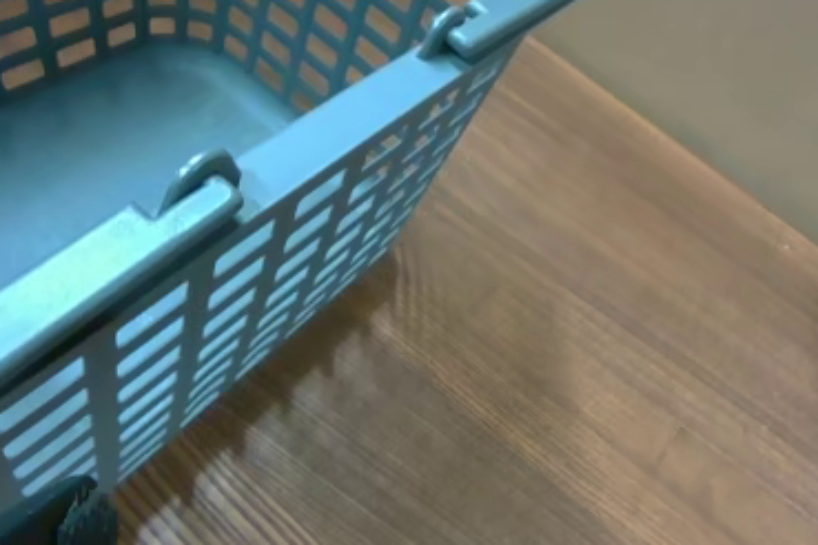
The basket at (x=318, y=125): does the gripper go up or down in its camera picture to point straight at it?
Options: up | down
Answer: up
